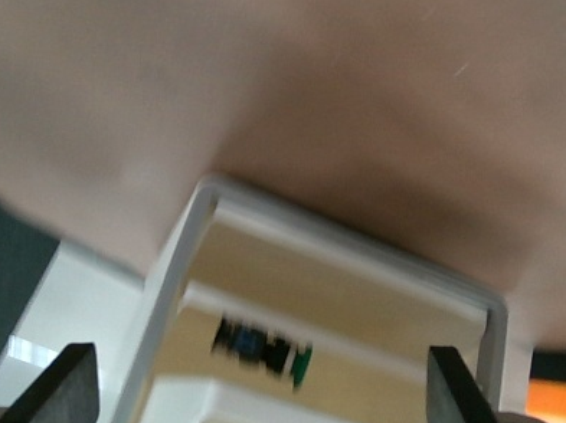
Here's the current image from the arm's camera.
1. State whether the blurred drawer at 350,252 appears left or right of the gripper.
right
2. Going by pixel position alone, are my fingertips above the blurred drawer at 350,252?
no
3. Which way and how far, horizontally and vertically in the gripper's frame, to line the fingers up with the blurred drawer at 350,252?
2.1 in to the right; 1.3 in down
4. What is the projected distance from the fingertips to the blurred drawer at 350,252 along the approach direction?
11.0 in
